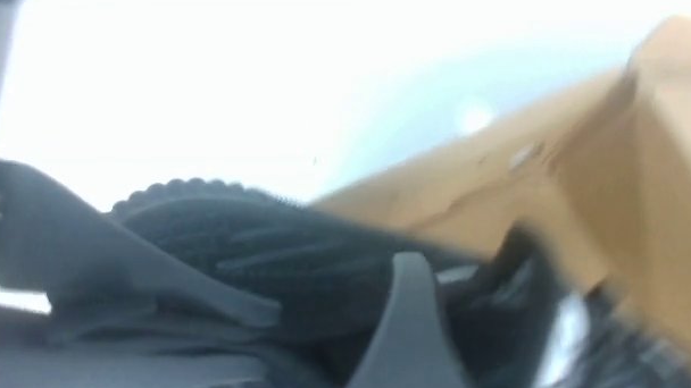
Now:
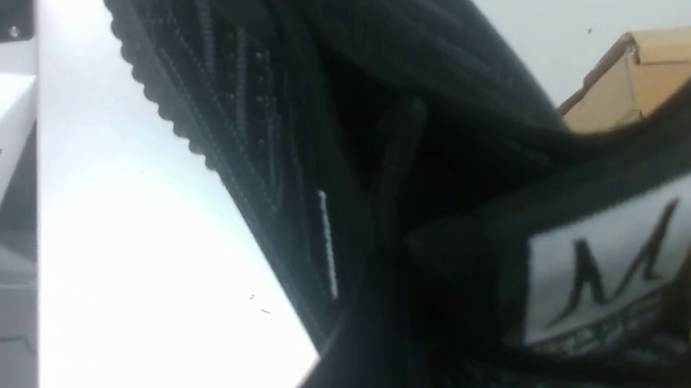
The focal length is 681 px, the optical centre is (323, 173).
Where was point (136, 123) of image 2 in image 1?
out of view
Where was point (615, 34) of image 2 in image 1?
[348, 164]
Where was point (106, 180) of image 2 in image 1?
out of view
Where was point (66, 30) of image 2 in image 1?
out of view
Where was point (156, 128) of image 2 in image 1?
out of view
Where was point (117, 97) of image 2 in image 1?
out of view
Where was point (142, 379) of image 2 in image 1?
out of view
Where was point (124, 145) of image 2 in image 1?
out of view
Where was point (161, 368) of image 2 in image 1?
out of view
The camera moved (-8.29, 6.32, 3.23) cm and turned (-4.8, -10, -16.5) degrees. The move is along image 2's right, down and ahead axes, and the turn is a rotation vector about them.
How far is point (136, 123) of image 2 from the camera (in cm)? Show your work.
In image 1: out of view, so can't triangulate
Depth by eye ≈ 44.3 cm
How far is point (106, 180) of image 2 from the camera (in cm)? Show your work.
In image 1: out of view, so can't triangulate
Depth by eye ≈ 43.1 cm
